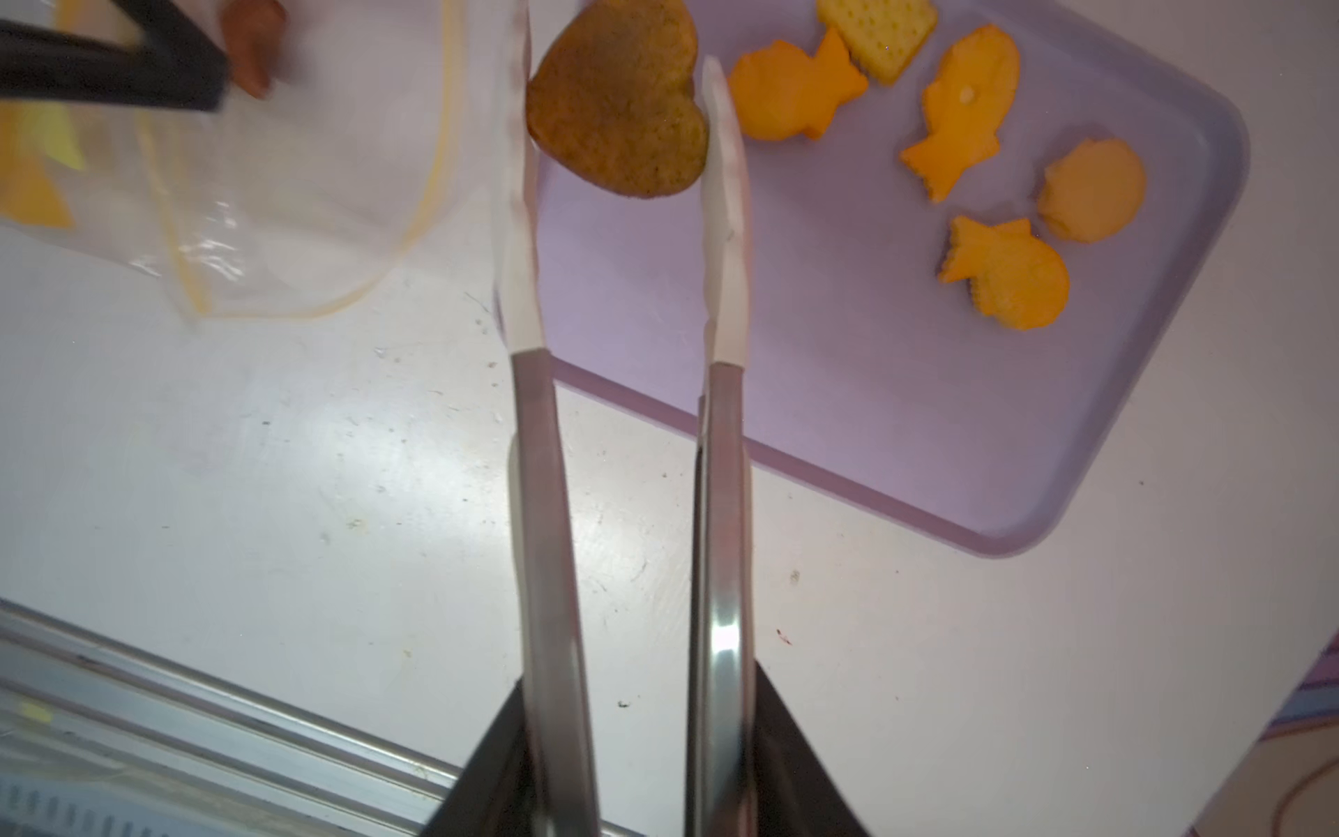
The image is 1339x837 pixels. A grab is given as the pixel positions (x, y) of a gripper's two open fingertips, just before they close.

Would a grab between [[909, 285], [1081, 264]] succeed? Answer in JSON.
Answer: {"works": false, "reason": "slips"}

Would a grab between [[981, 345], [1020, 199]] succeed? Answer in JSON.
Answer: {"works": true}

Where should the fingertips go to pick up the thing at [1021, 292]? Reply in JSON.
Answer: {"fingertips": [[994, 351], [1001, 198]]}

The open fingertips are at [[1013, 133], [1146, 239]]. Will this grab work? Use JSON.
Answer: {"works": true}

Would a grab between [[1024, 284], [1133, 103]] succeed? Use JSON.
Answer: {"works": false, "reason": "blocked"}

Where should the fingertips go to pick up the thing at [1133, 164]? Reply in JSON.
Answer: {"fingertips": [[1072, 119], [1079, 268]]}

